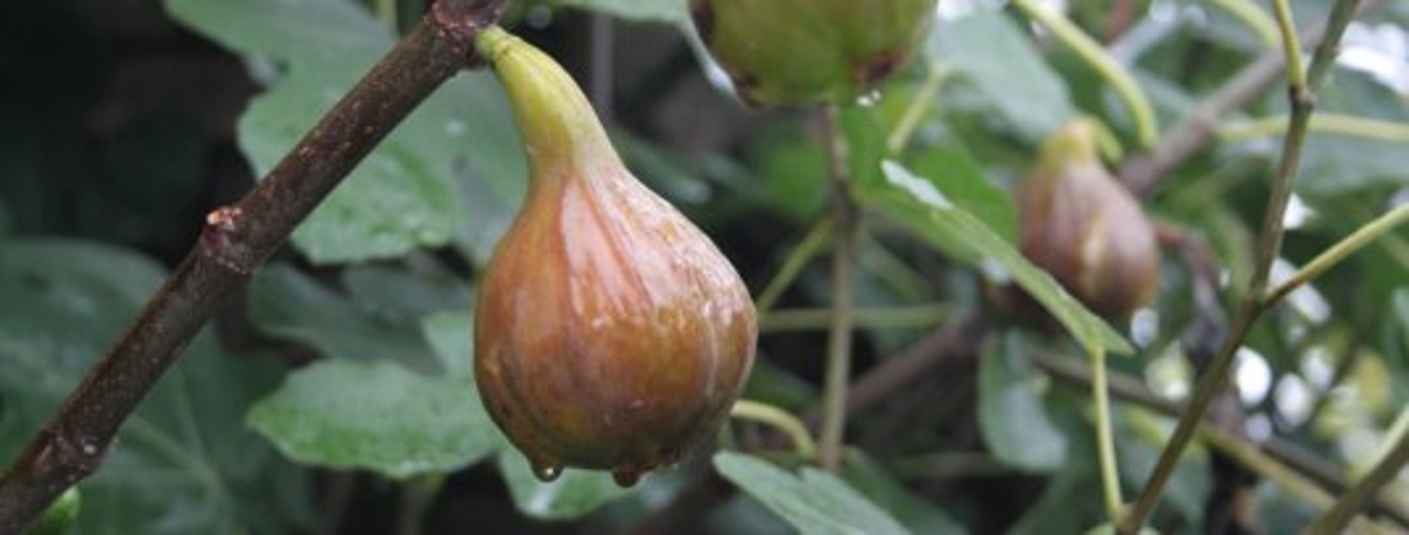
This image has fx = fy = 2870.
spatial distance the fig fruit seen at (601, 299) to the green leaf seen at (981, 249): 0.137 m.
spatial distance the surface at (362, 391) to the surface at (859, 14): 0.178 m.
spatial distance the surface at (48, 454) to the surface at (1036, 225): 0.302 m.
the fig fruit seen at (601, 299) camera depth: 0.448 m.
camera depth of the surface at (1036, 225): 0.704 m.
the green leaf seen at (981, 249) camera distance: 0.565 m.
